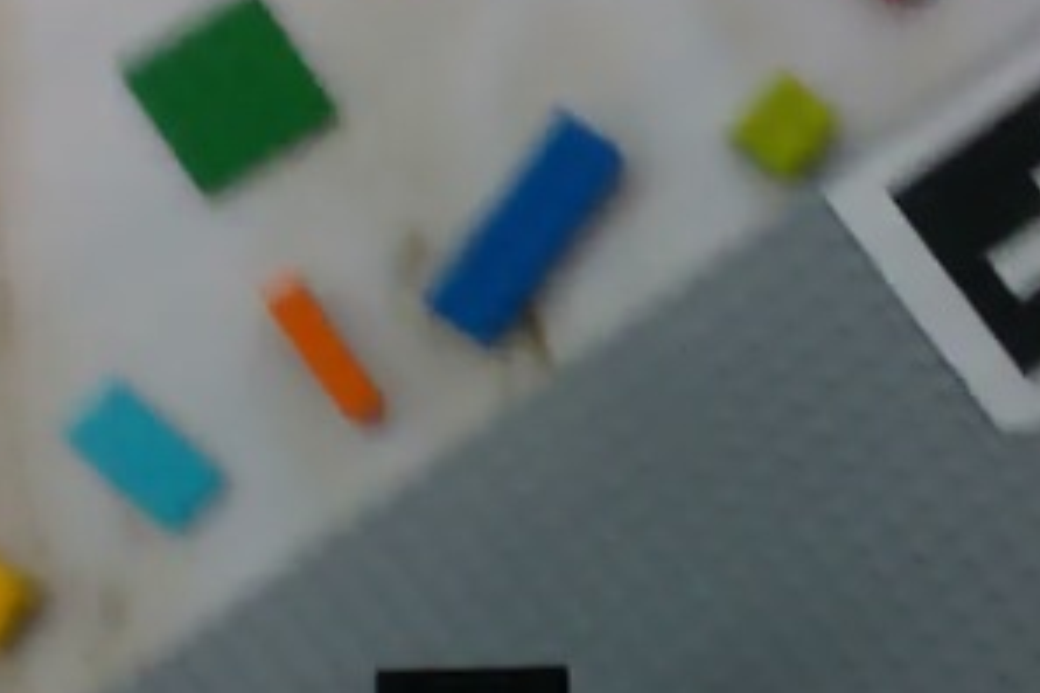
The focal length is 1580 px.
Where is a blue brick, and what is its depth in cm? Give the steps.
Pixel: (541, 215)
Opposite edges: (457, 328), (596, 135)
Size in pixels = √((596 - 457)² + (328 - 135)²) = 238 px
Actual size ≈ 4.7 cm
Depth = focal length · actual size / size in pixels = 1580 · 4.7 / 238 = 31.2 cm
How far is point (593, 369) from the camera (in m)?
0.319
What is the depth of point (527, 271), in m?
0.312
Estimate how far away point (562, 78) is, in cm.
31.9
